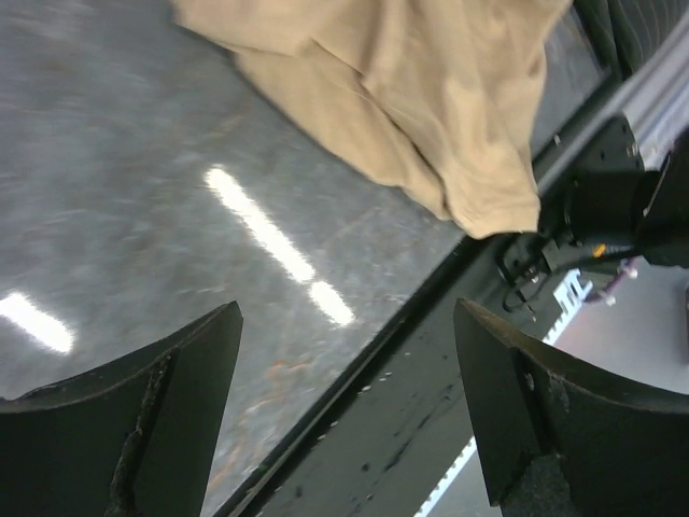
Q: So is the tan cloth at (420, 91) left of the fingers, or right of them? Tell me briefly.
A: Looks like right.
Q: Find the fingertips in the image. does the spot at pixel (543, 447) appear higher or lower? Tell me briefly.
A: The spot at pixel (543, 447) is lower in the image.
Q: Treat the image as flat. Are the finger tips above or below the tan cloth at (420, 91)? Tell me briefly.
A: In the image, the finger tips are below the tan cloth at (420, 91).
